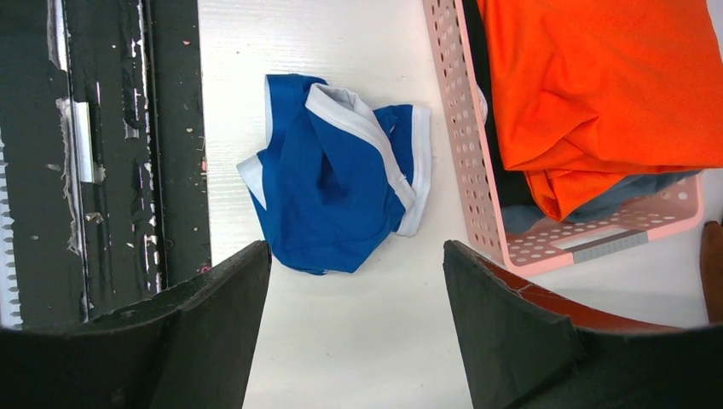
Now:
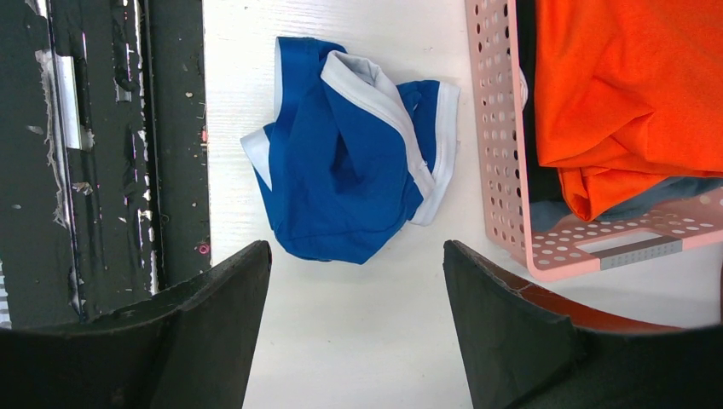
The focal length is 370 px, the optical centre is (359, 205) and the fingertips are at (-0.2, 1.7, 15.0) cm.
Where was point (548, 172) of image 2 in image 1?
[515, 176]
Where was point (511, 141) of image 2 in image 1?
[478, 150]
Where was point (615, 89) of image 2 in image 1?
[562, 98]
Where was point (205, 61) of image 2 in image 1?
[203, 100]
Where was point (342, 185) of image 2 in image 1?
[328, 197]
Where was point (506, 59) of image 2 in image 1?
[466, 80]
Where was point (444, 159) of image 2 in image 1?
[422, 173]
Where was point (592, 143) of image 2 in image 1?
[548, 146]
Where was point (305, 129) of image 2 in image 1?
[293, 152]
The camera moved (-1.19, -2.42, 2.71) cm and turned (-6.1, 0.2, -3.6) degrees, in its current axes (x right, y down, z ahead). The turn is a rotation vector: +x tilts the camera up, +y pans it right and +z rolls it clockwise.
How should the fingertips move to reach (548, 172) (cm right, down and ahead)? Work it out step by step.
Match in image 1: (515, 176)
Lens distortion: small
Corrected for the turn = (515, 176) rotated by (6.1, -0.2, 3.6) degrees = (518, 146)
Disparity in x = 518 − 548 = -30 px
Pixels from centre = 518 − 359 = 159 px
Depth = (focal length × move right − pixels from centre × move ahead) / disparity = (370 × (-1.19) − 159 × 2.71) / (-30) = (-440.3 − 430.89) / (-30) = -871.19 / (-30) = 29.0 cm
Right of the camera = (x − centre x) × depth / focal length = (548 − 359) × 29.0 / 370 = 14.8 cm
Down from the camera = (y − centre y) × depth / focal length = (172 − 205) × 29.0 / 370 = -2.6 cm
From the fingertips = (right, down, depth) − fingertips = (14.8, -2.6, 29.0) − (-0.2, 1.7, 15.0) = (15.0, -4.3, 14.0) cm
Would closing now pinch that exact spot? no
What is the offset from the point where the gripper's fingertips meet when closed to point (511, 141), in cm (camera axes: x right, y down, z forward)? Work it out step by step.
Match in image 1: (478, 150)
Lens distortion: small
Corrected for the turn = (478, 150) rotated by (6.1, -0.2, 3.6) degrees = (484, 117)
Disparity in x = 484 − 511 = -27 px
Pixels from centre = 484 − 359 = 125 px
Depth = (focal length × move right − pixels from centre × move ahead) / disparity = (370 × (-1.19) − 125 × 2.71) / (-27) = (-440.3 − 338.75) / (-27) = -779.05 / (-27) = 28.9 cm
Right of the camera ≈ 12.0 cm
Down from the camera ≈ -5.1 cm
From the fingertips = (right, down, depth) − fingertips = (12.0, -5.1, 28.9) − (-0.2, 1.7, 15.0) = (12.2, -6.8, 13.9) cm
Would closing now pinch that exact spot? no
